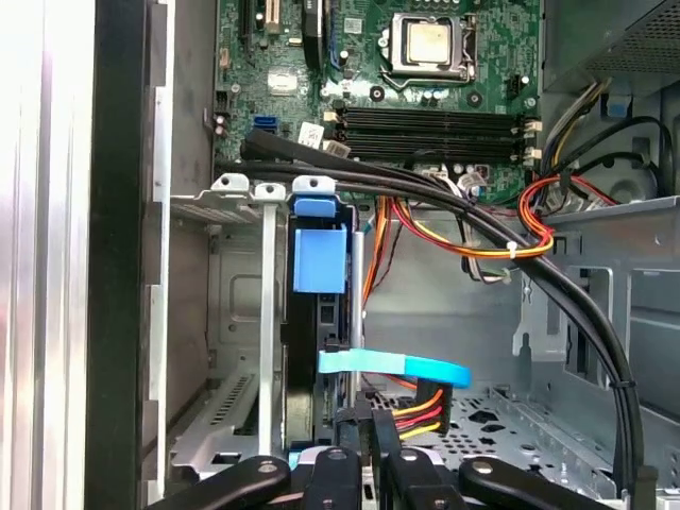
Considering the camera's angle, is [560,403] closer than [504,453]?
No

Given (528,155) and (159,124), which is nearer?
(159,124)

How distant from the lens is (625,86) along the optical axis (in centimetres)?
31.5

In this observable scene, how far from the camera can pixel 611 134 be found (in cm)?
30.0

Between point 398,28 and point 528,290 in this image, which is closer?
point 528,290

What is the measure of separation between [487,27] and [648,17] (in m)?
0.115

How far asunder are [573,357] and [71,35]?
1.170 ft

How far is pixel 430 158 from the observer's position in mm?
307

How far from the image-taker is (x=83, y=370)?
15.2 centimetres

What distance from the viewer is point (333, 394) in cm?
17.9

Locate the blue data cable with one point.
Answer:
(393, 368)

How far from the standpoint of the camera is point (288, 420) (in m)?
0.178

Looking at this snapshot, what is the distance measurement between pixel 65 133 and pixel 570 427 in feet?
1.038

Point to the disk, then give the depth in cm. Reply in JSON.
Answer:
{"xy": [317, 352], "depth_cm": 17.8}

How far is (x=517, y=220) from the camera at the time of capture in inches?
12.66

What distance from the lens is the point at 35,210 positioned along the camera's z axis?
0.488 feet

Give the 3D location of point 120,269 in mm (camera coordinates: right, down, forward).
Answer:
(-80, 3, 153)

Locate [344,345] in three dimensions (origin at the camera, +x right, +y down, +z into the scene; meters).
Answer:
(0.002, 0.036, 0.177)

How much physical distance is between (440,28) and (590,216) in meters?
0.177
